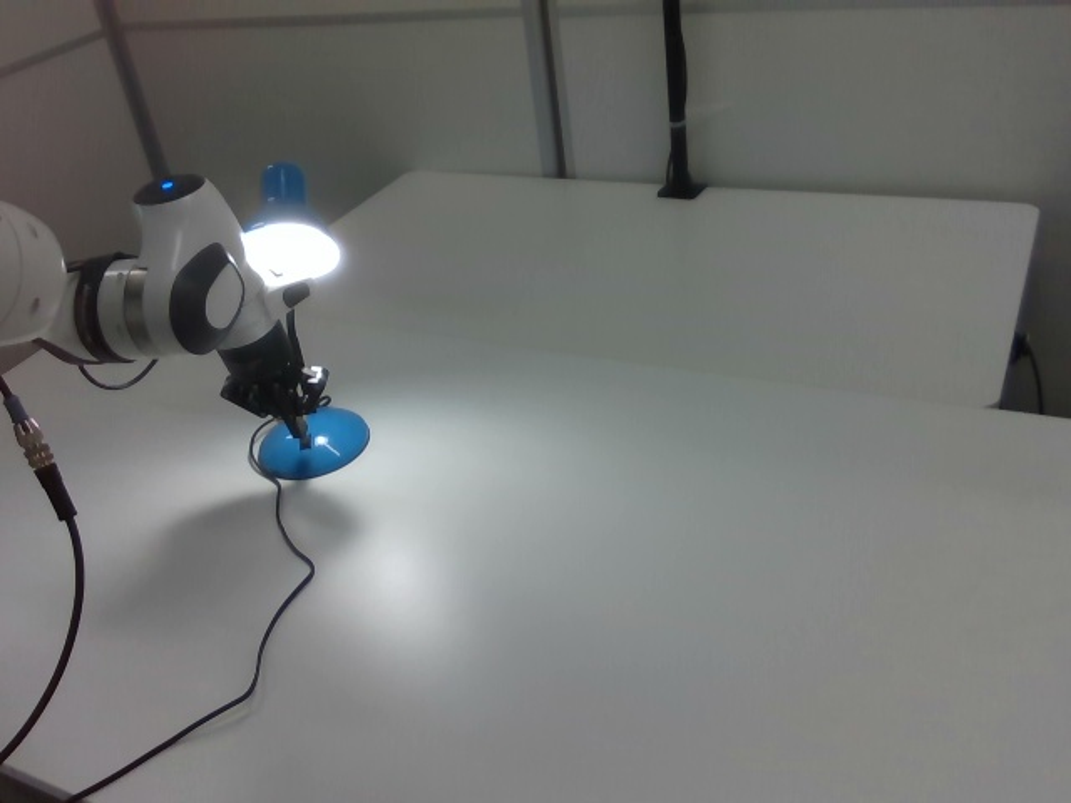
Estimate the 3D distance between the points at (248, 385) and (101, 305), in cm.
24.7
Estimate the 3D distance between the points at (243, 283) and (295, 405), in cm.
19.9
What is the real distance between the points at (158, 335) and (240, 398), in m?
0.251
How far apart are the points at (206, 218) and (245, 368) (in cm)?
19.0
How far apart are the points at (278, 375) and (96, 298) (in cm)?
24.7
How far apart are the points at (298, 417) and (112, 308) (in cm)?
30.8
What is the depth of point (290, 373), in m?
1.142
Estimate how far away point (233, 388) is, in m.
1.176
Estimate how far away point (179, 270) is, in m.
0.936
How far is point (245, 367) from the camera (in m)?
1.101
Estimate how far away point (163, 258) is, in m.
0.939
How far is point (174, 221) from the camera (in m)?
0.952
